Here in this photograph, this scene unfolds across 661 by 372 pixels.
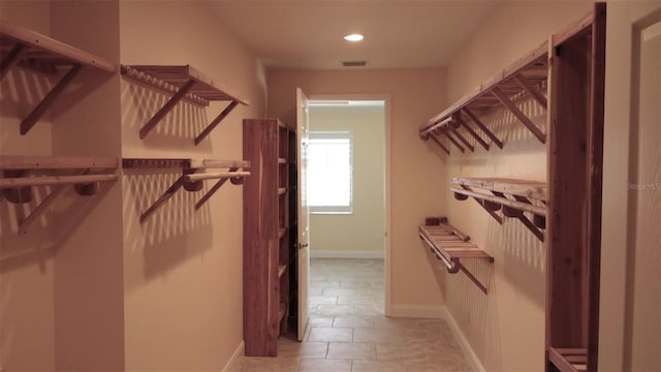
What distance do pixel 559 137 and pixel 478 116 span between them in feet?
6.93

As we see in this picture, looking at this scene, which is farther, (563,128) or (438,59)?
(438,59)

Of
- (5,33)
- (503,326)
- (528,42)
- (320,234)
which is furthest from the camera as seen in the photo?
(320,234)

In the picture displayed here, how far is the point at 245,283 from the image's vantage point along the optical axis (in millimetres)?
3615

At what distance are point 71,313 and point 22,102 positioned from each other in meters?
0.82

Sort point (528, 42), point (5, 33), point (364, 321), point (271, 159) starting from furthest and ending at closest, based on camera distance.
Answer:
point (364, 321) > point (271, 159) > point (528, 42) > point (5, 33)

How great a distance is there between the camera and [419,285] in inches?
183

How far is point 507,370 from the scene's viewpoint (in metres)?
2.61

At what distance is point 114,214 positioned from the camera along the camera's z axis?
178 cm

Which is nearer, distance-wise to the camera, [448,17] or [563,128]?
[563,128]

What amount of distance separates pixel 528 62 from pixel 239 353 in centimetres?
302

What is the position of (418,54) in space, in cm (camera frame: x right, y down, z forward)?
(78, -117, 399)

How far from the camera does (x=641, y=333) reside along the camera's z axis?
76cm

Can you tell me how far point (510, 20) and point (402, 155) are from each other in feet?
7.14

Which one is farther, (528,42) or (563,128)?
(528,42)

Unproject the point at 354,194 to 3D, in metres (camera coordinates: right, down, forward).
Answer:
(0.43, 0.15, 7.91)

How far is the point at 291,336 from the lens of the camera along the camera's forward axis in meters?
4.10

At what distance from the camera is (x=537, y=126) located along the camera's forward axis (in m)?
2.12

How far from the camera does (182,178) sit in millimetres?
1933

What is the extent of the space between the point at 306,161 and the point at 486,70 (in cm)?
175

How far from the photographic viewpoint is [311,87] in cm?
461

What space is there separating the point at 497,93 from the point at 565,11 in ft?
1.48

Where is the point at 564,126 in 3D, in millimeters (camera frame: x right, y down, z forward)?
(613, -156, 1178)
